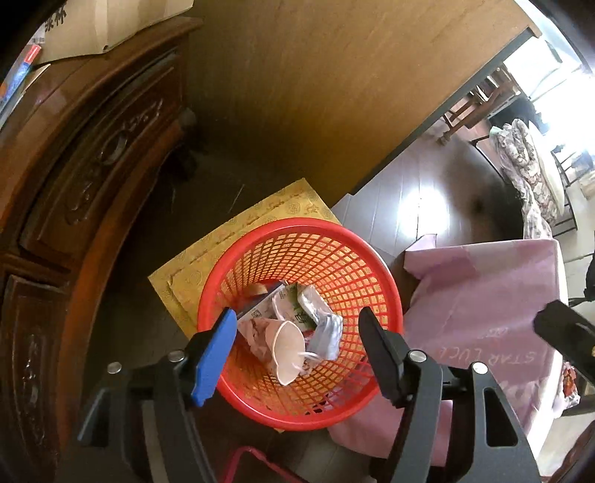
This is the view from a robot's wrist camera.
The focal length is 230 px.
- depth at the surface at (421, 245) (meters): 0.721
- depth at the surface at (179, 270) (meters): 0.334
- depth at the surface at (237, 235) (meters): 0.380
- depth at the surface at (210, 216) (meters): 0.537
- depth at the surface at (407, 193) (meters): 0.802
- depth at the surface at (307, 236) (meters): 0.250
